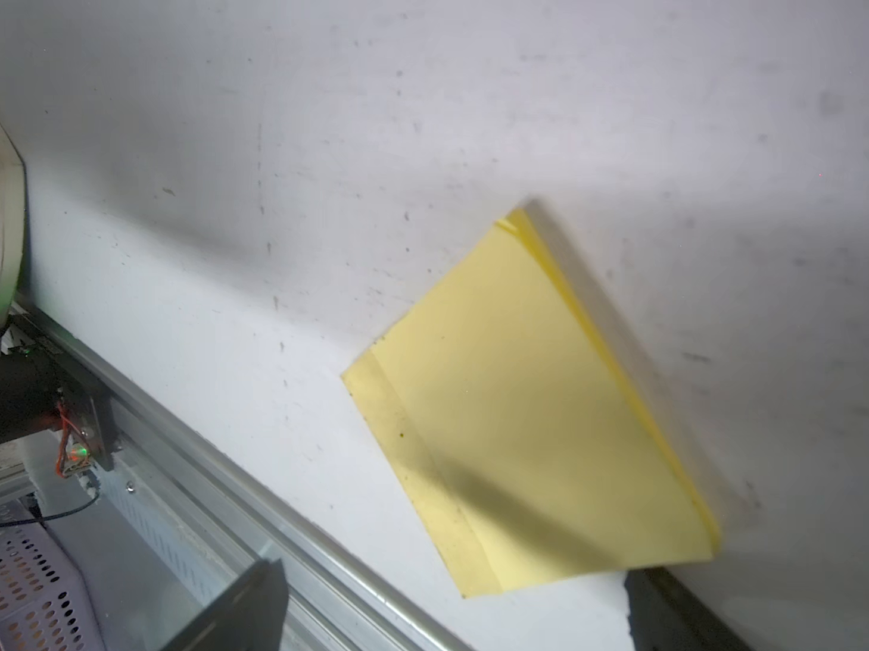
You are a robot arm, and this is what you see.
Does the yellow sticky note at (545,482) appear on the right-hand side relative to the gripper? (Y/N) Y
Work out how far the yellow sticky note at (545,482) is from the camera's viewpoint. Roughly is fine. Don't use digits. ten centimetres
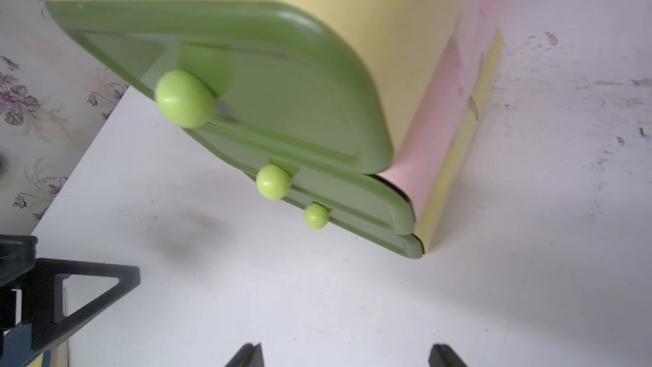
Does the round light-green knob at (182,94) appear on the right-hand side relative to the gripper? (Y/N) N
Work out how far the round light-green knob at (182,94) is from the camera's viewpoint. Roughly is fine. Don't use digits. twelve centimetres
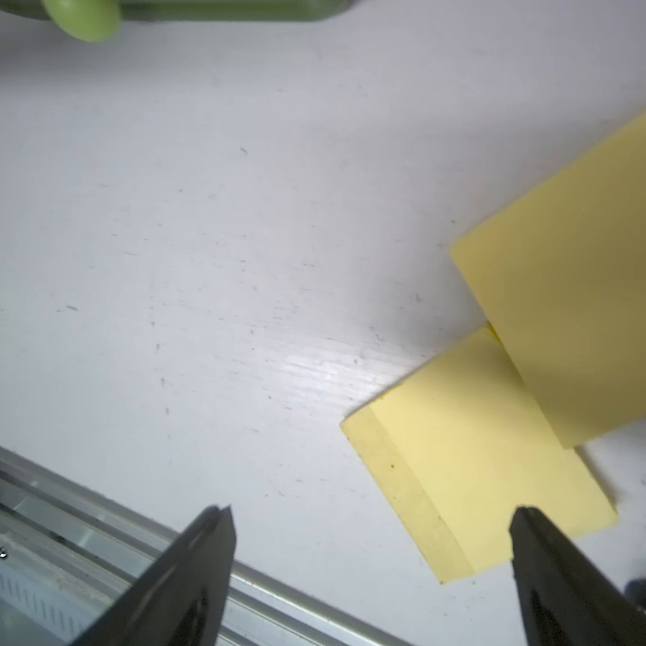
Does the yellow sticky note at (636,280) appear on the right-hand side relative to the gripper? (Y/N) Y
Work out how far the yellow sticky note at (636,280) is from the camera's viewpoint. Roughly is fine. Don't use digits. twelve centimetres
